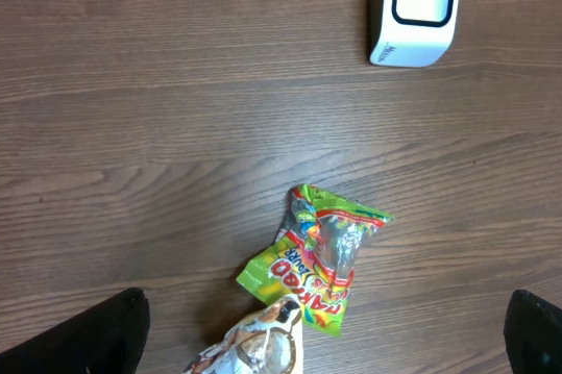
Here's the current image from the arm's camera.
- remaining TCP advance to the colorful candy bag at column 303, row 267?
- about 8.7 inches
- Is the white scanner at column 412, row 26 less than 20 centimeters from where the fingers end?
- no
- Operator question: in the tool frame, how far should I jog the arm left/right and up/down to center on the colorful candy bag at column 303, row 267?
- 0.8 inches to the left and 6.5 inches down
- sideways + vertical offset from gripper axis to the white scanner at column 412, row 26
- 3.9 inches to the right and 2.7 inches up
